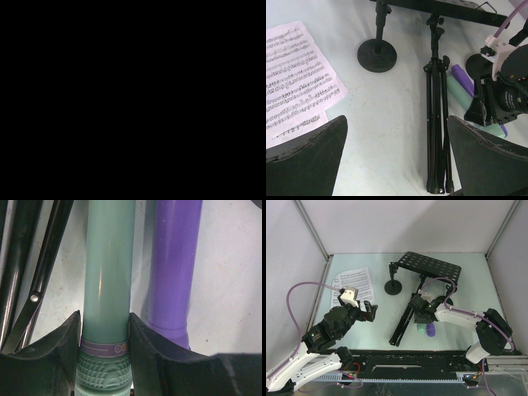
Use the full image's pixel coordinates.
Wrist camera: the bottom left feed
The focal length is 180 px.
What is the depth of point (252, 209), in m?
0.145
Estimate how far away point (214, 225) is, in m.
0.152
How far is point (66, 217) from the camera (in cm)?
13.2
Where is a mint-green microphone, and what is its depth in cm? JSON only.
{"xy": [108, 271], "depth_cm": 11.8}
